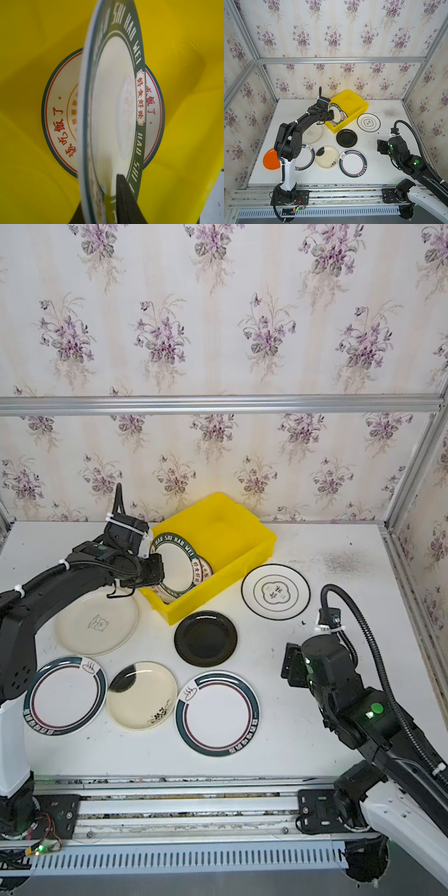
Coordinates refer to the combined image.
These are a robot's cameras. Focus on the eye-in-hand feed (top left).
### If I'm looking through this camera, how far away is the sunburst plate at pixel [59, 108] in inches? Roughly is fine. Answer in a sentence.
The depth is 6 inches.

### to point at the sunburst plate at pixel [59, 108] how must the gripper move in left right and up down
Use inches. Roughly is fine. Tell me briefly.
2 inches to the left and 1 inch up, roughly.

